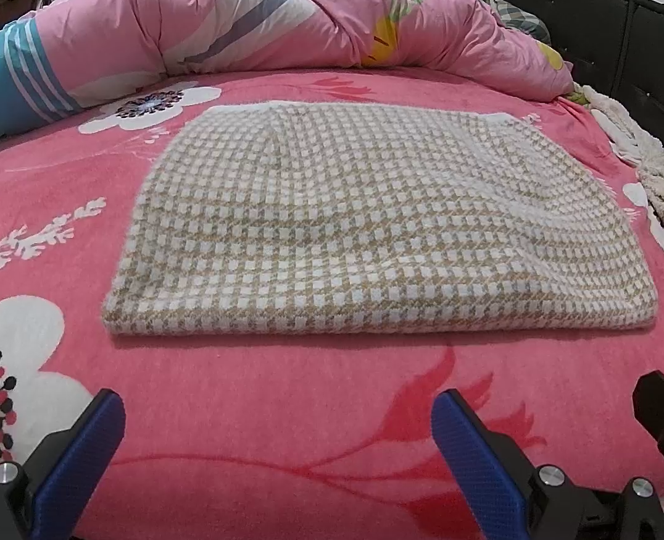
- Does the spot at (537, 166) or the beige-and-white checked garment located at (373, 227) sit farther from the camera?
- The spot at (537, 166) is the more distant one.
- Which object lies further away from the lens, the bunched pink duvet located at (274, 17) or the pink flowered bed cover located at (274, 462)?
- the bunched pink duvet
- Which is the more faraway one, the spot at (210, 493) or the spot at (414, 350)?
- The spot at (414, 350) sits farther back.
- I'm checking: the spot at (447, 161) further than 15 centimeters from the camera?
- yes
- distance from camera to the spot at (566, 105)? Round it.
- 69 centimeters, roughly.
